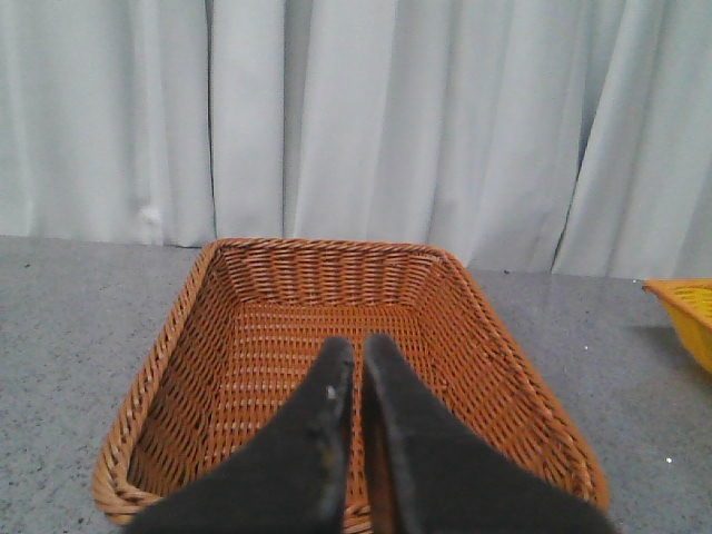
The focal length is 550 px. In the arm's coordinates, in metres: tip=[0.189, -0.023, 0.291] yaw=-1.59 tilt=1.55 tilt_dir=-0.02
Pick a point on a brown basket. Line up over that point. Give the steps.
Brown basket: pixel (258, 305)
Spot straight below the gripper: below the picture
Offset right in the picture ≈ -0.065 m
Offset up in the picture ≈ 0.367 m
Picture right, in the arm's axes = (cos(yaw), sin(yaw)) = (cos(-1.59), sin(-1.59)) = (-0.019, -1.000)
Picture up, in the arm's axes = (-sin(yaw), cos(yaw)) = (1.000, -0.019)
Move = offset right * picture right + offset up * picture up = -0.065 * (-0.019, -1.000) + 0.367 * (1.000, -0.019) = (0.368, 0.058) m
New position = tip + move = (0.189, -0.023) + (0.368, 0.058) = (0.557, 0.035) m
Length of the move = sqrt(0.368^2 + 0.058^2) = 0.373 m
Lined up before the move (within 0.02 m)? 0.373 >= 0.02, so no
